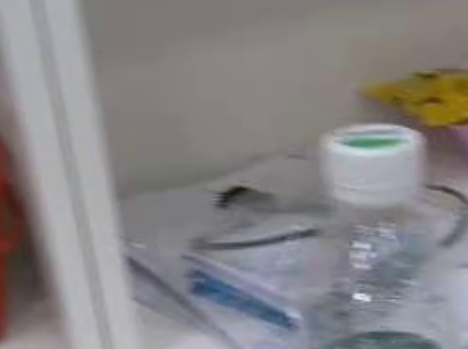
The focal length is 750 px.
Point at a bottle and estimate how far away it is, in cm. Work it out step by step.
Position in the image: (377, 317)
Edges: (312, 292), (449, 292)
Size in pixels = 449 - 312 = 137 px
Physical size: about 4.7 cm
Depth = focal length * physical size / size in pixels = 750 * 4.7 / 137 = 25.7 cm
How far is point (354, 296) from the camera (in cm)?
25.5
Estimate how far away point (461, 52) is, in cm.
74.4
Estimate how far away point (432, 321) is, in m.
0.255
